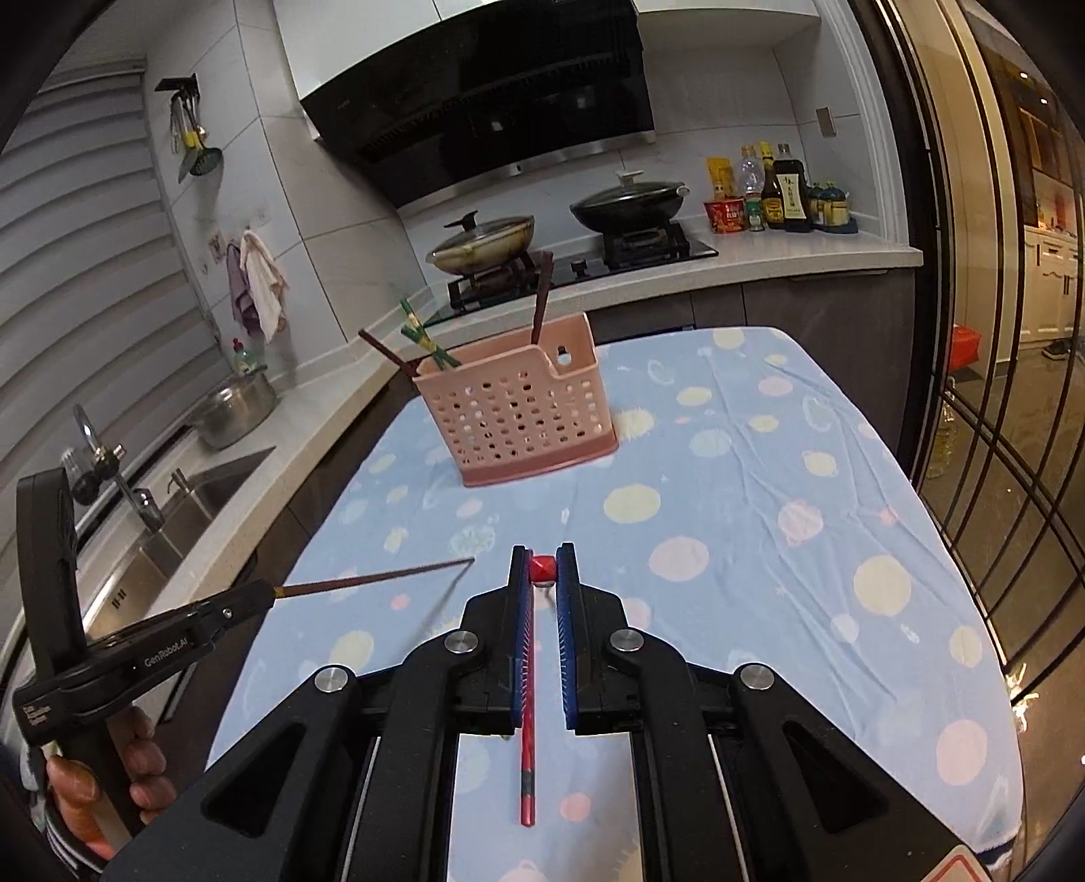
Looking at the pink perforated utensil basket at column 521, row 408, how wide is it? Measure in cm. It's about 17.7 cm across.
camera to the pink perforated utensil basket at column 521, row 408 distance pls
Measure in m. Estimated at 0.422 m.
